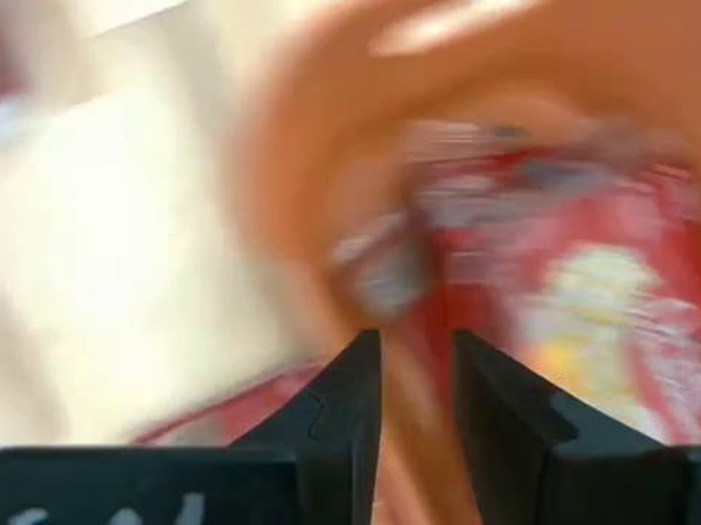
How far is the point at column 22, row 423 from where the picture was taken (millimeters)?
Roughly 229 mm from the viewpoint.
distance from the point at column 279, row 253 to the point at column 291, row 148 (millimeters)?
About 52 mm apart.
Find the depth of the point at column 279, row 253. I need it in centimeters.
Depth: 23.4 cm.
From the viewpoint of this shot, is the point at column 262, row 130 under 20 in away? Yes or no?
Yes
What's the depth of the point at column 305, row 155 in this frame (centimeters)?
About 23.2 cm from the camera.
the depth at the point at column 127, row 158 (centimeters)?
Around 22.8 cm.
